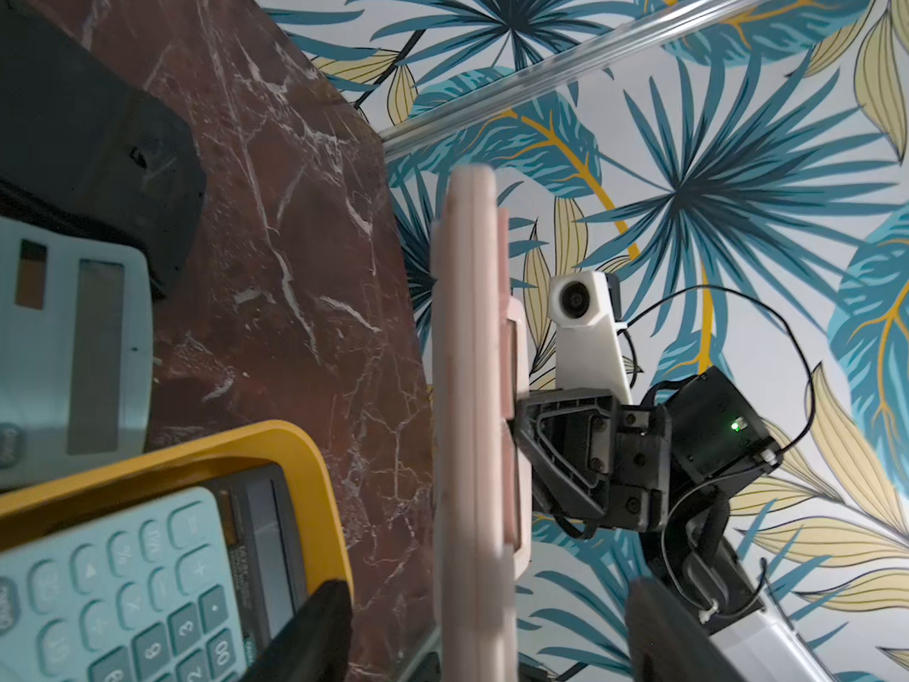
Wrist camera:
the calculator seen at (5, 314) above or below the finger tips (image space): above
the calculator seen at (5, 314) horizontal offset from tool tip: 222mm to the left
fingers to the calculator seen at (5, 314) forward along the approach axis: 125mm
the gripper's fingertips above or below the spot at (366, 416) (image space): below
